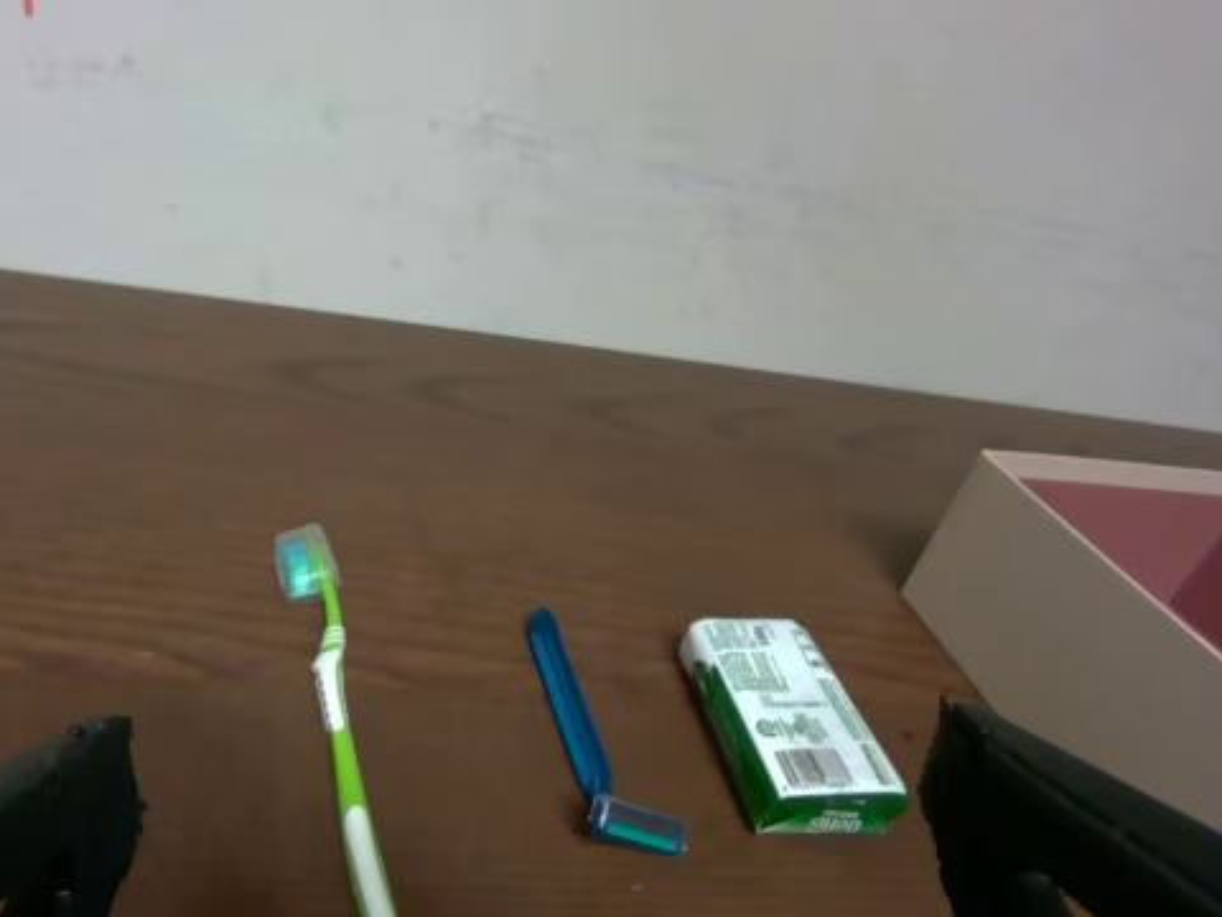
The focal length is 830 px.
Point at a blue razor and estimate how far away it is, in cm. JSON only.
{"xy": [630, 826], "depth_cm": 27.3}
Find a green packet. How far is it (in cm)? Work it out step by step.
Pixel: (805, 762)
Endpoints: (725, 620), (843, 832)
Apparent size = √((843 - 725)² + (832 - 620)²) = 243 px
Actual size ≈ 8.8 cm
Distance from the camera = focal length · actual size / apparent size = 830 · 8.8 / 243 = 30.1 cm
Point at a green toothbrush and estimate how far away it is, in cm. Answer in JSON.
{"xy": [309, 571], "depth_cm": 34.5}
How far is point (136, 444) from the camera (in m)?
0.416
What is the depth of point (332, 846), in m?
0.257
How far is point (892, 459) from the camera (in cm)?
57.9
